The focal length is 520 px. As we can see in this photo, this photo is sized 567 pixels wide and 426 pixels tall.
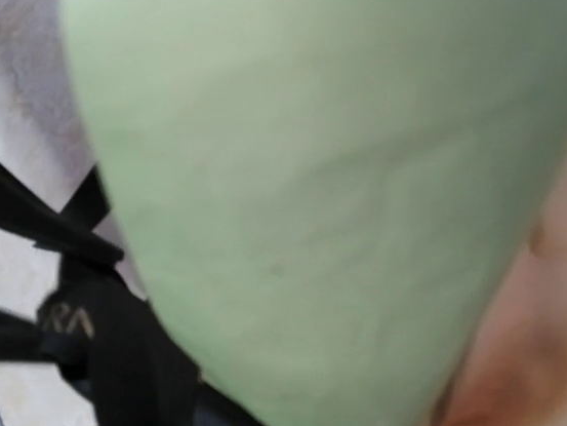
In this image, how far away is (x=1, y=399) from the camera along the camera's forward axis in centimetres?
26.7

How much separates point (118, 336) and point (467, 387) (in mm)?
123

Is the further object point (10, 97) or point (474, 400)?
point (10, 97)

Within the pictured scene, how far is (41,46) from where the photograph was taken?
0.338 meters

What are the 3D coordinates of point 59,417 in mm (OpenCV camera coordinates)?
(-114, 103, 243)

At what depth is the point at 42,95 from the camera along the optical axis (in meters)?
0.320

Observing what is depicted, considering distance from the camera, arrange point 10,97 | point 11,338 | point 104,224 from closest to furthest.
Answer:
point 11,338
point 104,224
point 10,97

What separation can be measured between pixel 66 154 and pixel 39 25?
0.127 meters

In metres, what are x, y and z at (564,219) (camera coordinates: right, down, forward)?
(0.098, 0.002, 0.168)

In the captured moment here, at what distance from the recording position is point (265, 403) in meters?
0.107

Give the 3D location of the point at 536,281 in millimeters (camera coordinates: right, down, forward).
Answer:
(87, 24, 169)

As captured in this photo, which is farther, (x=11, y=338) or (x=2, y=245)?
(x=2, y=245)

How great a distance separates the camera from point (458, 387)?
0.564ft

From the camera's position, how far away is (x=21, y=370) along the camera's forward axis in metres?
0.265

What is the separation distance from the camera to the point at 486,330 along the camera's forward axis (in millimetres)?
173

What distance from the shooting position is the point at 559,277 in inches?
6.49

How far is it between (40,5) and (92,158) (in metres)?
0.164

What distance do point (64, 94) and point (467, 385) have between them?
27.8 cm

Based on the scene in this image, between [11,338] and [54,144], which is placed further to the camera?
[54,144]

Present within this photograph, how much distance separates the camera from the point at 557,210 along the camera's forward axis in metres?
0.170

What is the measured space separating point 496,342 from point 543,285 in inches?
1.00

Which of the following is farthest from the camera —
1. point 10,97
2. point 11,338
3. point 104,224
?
point 10,97

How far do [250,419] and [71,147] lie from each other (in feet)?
0.774
